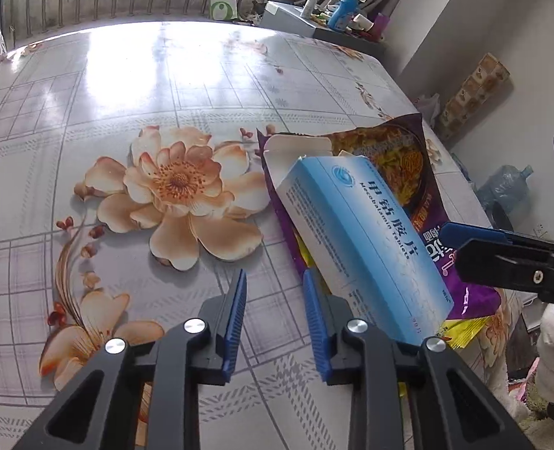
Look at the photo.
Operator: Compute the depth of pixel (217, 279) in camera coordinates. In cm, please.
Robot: 14.1cm
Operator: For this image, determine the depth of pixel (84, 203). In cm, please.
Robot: 13.3cm
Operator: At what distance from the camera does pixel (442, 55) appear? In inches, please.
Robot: 41.7in
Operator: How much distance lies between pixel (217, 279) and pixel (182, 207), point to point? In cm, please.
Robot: 5.1cm
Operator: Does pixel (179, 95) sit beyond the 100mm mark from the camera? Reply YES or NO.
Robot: YES
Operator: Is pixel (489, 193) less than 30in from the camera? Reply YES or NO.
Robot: NO
